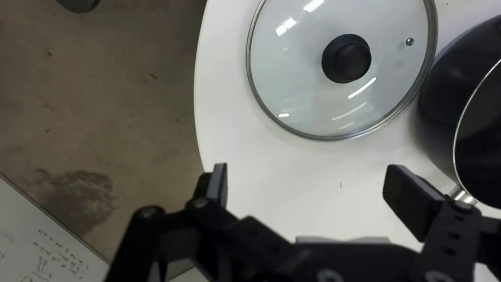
**Question:** Can the hand, opened 33 millimetres, get around the black knob?
**Answer:** No.

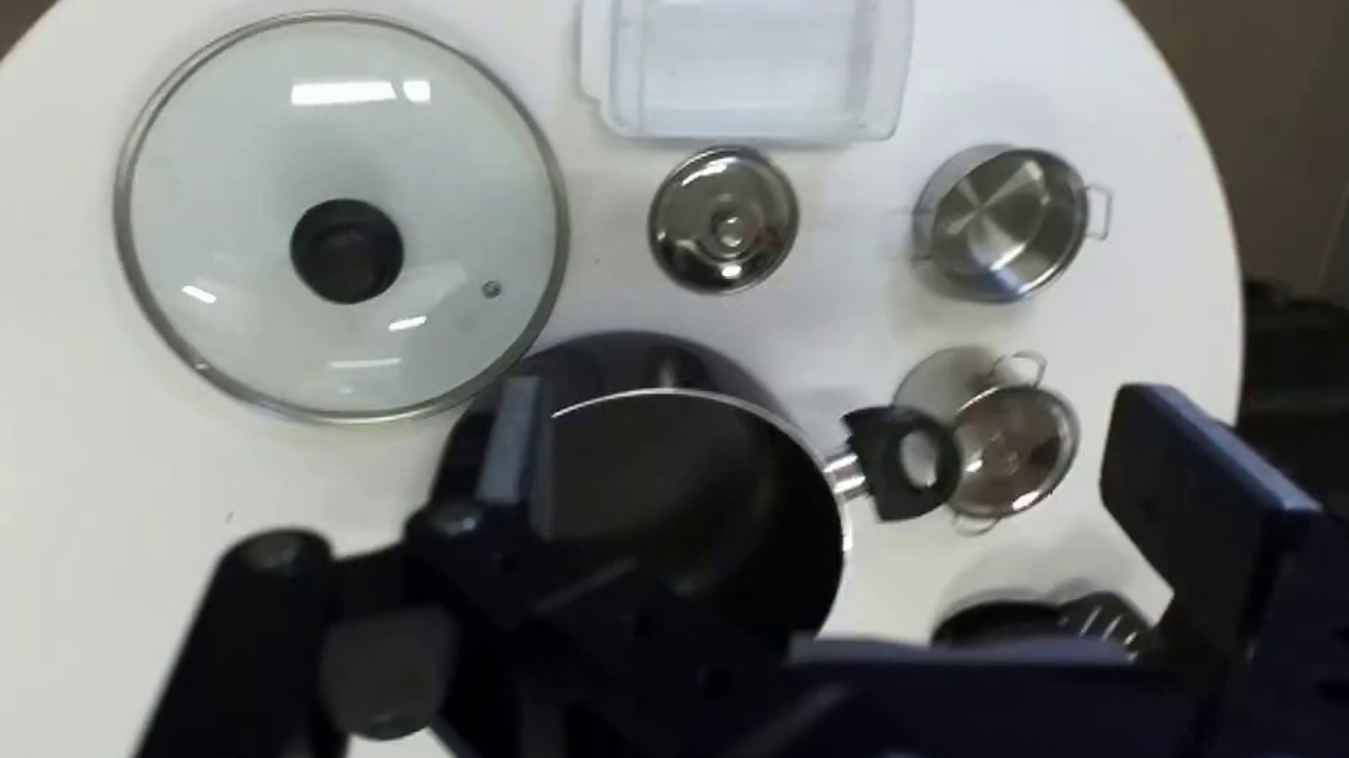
**Question:** Can the hand, opened 59 millimetres, get around the small steel lid at (722,220)?
**Answer:** No.

